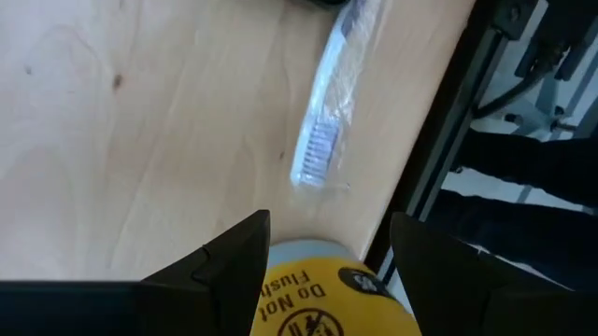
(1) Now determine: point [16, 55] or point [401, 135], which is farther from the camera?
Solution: Point [401, 135].
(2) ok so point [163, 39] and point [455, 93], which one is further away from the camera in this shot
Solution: Point [455, 93].
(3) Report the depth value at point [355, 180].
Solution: 6.6 inches.
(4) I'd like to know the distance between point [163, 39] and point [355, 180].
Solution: 4.4 inches.
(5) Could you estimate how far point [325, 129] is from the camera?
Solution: 5.8 inches.
